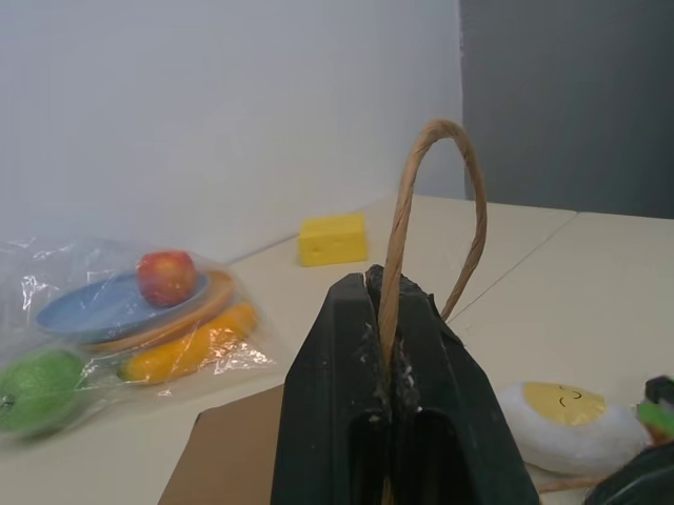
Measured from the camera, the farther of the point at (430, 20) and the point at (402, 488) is the point at (430, 20).
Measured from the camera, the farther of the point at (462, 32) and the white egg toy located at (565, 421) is the point at (462, 32).
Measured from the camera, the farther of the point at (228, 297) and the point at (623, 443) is the point at (228, 297).
